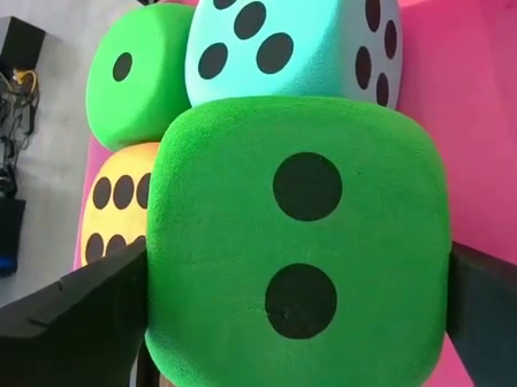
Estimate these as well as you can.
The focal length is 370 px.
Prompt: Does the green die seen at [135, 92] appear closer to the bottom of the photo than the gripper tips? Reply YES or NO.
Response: NO

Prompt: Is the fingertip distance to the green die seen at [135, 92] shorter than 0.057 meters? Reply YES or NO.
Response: NO

